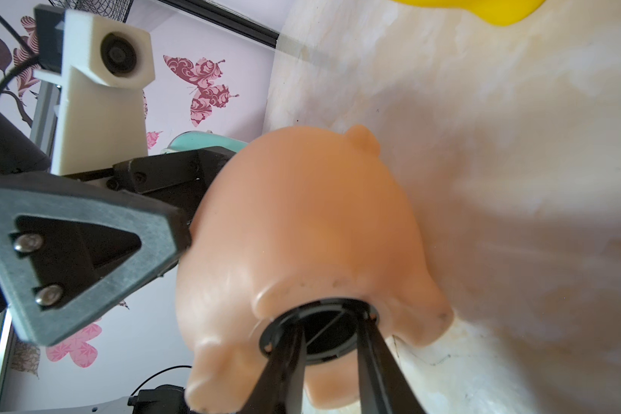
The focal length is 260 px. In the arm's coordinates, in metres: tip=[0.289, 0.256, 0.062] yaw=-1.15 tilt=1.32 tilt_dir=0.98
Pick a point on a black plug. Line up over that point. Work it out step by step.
Black plug: at (325, 327)
Going straight down, the gripper lands at: (331, 337)
Offset right in the image ≈ 0.006 m, after correcting for the viewing angle (in raw pixels, the point is left of the landing spot)
Offset up in the image ≈ 0.003 m
Image right, in the arm's axes = (cos(yaw), sin(yaw)) = (cos(-1.15), sin(-1.15)) = (0.408, -0.913)
Image up, in the arm's axes = (-sin(yaw), cos(yaw)) = (0.913, 0.408)
Move = offset right · image right + offset up · image up = 0.006 · (0.408, -0.913) + 0.003 · (0.913, 0.408) = (0.005, -0.004) m
New position = tip + move = (0.289, 0.256) + (0.005, -0.004) = (0.294, 0.252) m
Length of the move = √(0.005² + (-0.004)²) = 0.006 m
Lined up already (within 0.02 m)? 0.006 < 0.02, so yes
